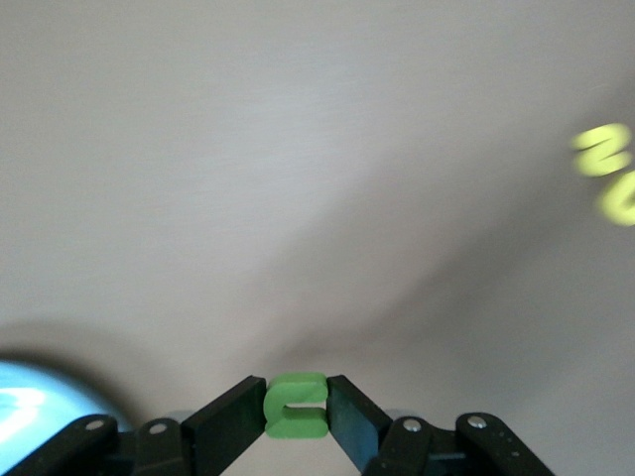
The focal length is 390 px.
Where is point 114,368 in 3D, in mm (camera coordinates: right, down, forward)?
(-127, 78, 236)

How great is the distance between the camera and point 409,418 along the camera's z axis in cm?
11.4

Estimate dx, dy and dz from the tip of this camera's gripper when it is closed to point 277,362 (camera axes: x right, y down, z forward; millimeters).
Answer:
(-15, 10, 65)

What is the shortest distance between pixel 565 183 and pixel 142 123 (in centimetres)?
23.6

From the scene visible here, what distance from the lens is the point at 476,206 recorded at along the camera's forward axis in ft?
0.691

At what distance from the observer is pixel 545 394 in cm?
22.1

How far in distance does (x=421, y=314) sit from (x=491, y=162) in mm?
93

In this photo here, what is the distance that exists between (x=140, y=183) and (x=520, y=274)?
0.727 feet

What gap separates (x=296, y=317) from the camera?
225 mm

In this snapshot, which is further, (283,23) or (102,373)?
(102,373)

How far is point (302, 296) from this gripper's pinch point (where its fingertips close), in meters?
0.067

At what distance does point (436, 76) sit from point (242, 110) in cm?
10.6

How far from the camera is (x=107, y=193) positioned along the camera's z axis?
0.730 ft

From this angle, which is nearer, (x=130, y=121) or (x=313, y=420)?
(x=313, y=420)

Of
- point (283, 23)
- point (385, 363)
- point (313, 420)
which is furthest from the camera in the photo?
point (385, 363)

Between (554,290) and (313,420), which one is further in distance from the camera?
(554,290)

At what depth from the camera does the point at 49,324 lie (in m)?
0.235

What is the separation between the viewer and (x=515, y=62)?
200 mm

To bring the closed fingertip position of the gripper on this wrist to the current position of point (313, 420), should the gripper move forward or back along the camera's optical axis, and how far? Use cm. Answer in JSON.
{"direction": "back", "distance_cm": 2.2}

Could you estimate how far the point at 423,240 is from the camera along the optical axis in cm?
21.5

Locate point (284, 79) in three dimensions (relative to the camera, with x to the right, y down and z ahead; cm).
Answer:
(-2.0, -8.8, 20.8)

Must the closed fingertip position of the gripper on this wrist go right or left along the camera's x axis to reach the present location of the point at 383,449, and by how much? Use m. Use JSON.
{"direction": "right", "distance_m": 0.026}

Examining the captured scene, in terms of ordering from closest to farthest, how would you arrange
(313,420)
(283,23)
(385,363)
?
1. (313,420)
2. (283,23)
3. (385,363)

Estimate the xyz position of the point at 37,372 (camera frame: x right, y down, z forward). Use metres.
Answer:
(-0.166, 0.076, 0.224)

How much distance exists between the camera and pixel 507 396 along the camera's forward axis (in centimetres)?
22.3

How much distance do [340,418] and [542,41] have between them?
208 mm

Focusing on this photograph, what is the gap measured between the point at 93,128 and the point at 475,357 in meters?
0.256
